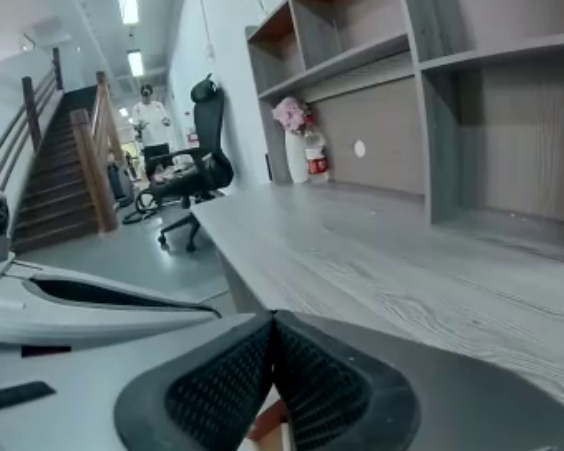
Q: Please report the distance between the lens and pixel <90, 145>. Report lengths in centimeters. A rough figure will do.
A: Its depth is about 197 centimeters.
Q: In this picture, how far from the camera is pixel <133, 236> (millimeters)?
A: Looks like 2042 millimeters.
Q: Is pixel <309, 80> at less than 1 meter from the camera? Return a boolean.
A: True
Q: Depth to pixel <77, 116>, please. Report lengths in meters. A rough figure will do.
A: 1.82 meters.
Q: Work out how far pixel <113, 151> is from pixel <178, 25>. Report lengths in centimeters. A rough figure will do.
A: Around 210 centimeters, point to point.
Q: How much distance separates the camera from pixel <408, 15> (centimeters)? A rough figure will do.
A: I'd estimate 29 centimeters.
